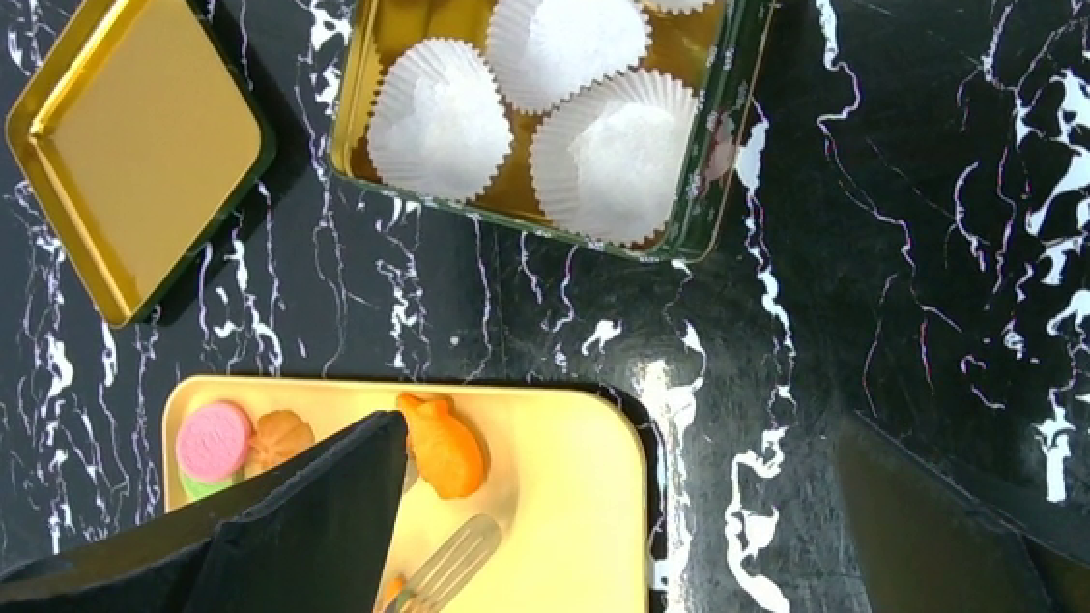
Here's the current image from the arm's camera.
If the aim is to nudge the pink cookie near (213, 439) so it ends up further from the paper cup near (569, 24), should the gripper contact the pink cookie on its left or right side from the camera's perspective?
right

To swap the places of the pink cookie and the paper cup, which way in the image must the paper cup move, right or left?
left

